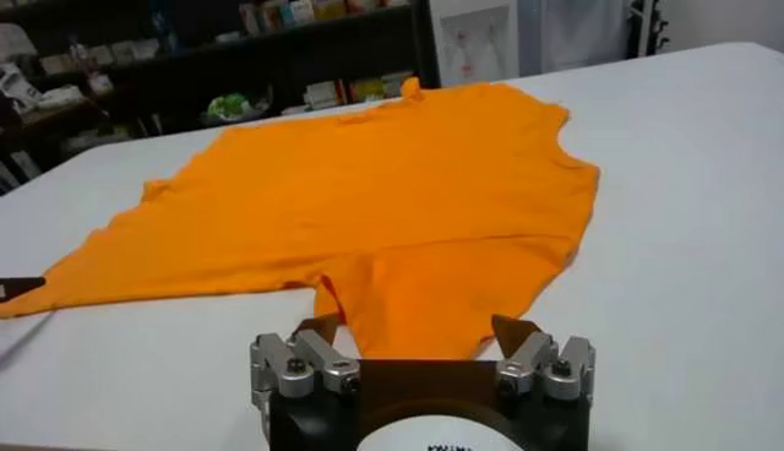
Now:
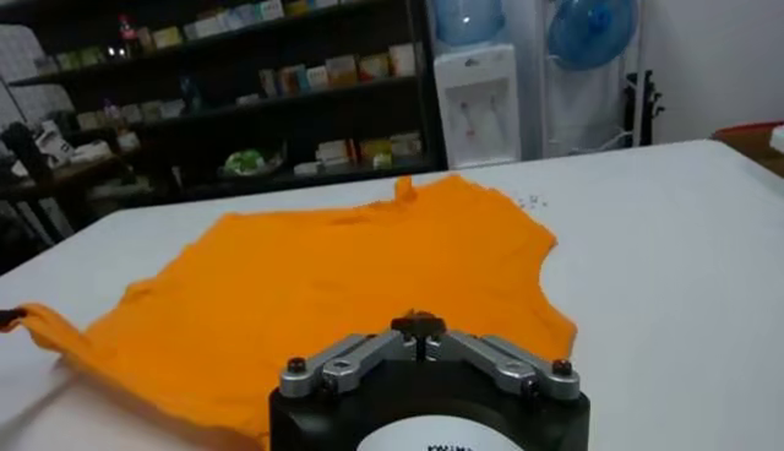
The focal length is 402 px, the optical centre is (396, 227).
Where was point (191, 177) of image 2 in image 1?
[172, 124]
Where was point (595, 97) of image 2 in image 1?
[597, 28]
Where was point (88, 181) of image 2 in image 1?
[61, 132]
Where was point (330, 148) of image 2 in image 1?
[318, 90]
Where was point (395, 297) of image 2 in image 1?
[412, 202]
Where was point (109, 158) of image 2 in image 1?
[81, 102]
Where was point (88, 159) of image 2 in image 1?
[58, 104]
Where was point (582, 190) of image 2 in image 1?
[605, 95]
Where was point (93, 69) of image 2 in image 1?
[52, 2]
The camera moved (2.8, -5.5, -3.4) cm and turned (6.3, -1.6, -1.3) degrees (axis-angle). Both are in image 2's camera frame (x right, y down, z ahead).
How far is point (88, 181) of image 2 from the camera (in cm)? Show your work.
Match in image 1: (61, 132)
Lens distortion: small
With the camera's turn undone = (61, 132) rotated by (-6.3, 1.6, 1.3) degrees = (88, 172)
Parallax in y = 172 - 181 = -9 px, too small to triangulate
Estimated depth ~ 249.5 cm
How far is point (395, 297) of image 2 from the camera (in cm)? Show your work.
Match in image 1: (412, 202)
Lens distortion: small
With the camera's turn undone = (412, 202) rotated by (-6.3, 1.6, 1.3) degrees = (423, 247)
Parallax in y = 247 - 297 = -50 px
Pixels from centre = 247 - 227 = 20 px
Depth = (focal length * move down - pixels from centre * move ahead) / parallax = (402 * (-5.5) - 20 * (-3.4)) / (-50) = (-2211 - (-68)) / (-50) = -2143 / (-50) = 42.9 cm
